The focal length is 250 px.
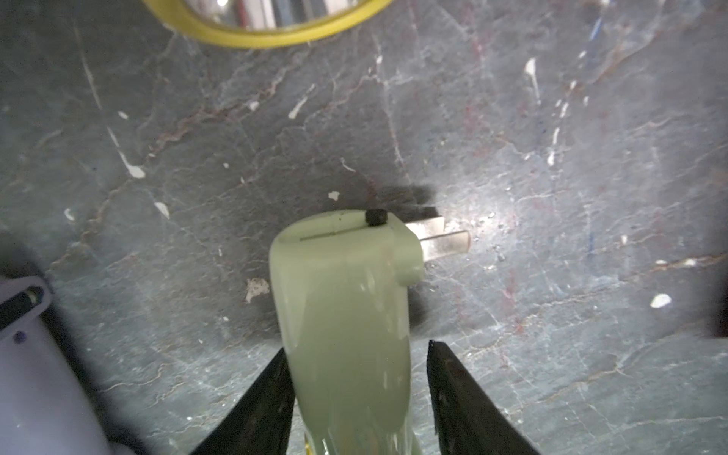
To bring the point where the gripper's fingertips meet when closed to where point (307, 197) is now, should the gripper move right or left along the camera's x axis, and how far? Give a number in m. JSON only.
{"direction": "left", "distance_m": 0.018}

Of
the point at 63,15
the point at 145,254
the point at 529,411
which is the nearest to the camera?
the point at 63,15

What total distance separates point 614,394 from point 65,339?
0.24m

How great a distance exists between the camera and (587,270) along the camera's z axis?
96 millimetres

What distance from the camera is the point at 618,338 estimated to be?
0.357 ft

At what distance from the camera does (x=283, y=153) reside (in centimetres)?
7.8

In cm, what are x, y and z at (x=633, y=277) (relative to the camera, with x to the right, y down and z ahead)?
(10.4, 2.2, 9.8)

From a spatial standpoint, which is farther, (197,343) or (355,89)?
(197,343)

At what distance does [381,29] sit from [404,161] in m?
0.03

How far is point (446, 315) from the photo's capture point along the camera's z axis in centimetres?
10.2

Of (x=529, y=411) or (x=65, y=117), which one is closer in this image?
(x=65, y=117)

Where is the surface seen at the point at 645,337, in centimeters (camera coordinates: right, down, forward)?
(12.1, 4.9, 10.9)

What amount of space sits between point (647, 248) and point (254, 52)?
0.478 ft

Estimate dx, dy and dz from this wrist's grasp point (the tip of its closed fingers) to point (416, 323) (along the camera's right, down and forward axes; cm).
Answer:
(2.1, -1.0, 0.8)

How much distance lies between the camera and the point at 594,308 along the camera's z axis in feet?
0.34

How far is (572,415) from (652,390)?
0.04 meters

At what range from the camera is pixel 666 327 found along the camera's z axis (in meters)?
0.11

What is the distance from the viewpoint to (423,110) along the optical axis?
75mm

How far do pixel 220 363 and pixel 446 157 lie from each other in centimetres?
11.9

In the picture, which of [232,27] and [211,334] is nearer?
[232,27]

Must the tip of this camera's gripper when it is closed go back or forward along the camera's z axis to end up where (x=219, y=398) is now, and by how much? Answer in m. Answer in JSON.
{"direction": "forward", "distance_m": 0.021}

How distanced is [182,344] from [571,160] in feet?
0.52

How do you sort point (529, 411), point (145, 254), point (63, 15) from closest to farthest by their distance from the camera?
point (63, 15), point (145, 254), point (529, 411)

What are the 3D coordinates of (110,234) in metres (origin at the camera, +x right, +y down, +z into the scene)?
(-0.086, 0.006, 0.086)

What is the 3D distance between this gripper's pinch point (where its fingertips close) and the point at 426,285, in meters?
0.04

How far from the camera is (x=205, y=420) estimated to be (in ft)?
0.40

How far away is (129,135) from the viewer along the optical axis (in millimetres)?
75
